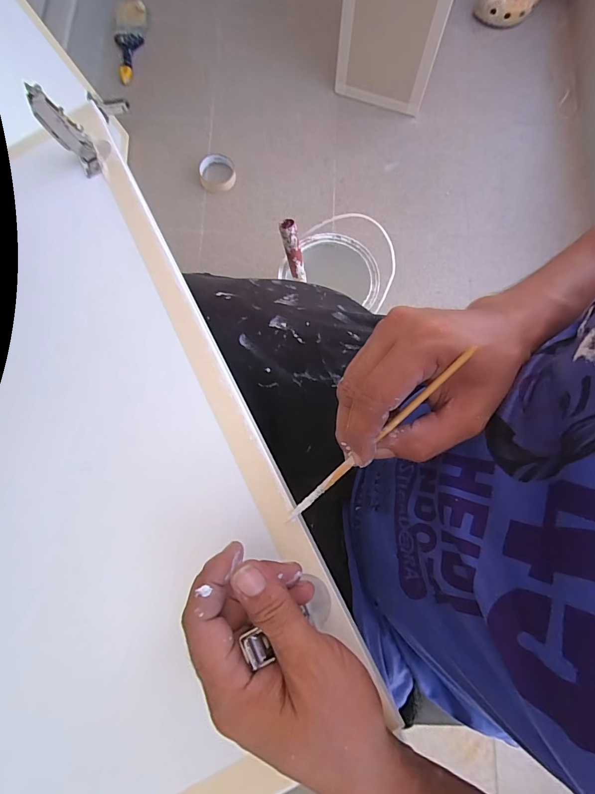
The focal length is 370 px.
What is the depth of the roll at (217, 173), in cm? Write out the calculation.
Opposite edges: (217, 154), (217, 192)
Physical size ≈ 8.9 cm
Apparent size = 192 - 154 = 38 px
Distance = focal length × physical size / apparent size = 370 × 8.9 / 38 = 86.7 cm
